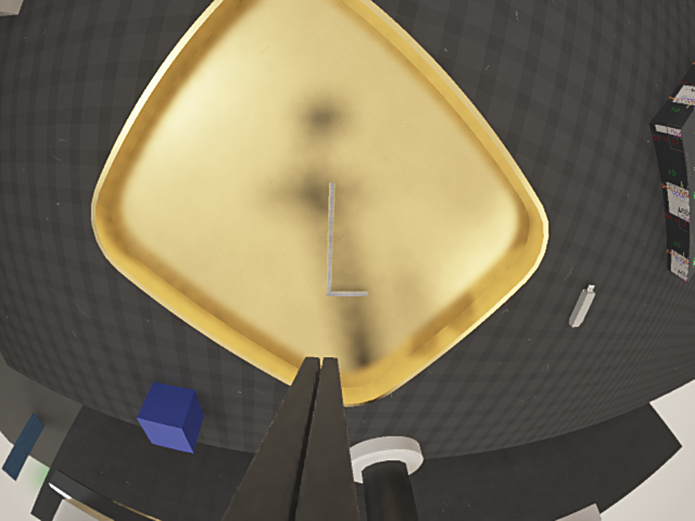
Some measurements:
distance the tray at 264,172 to the plug at 582,306 (cm):
28
closest between the spot at pixel 445,26 and the cube at 172,417:
spot at pixel 445,26
the hex key at 330,250 depth from viewpoint (cm):
18
estimated depth of the spot at pixel 503,71 (cm):
14
the plug at 582,306 depth (cm):
22
larger camera distance the spot at pixel 275,263 or the tray at 264,172:
spot at pixel 275,263
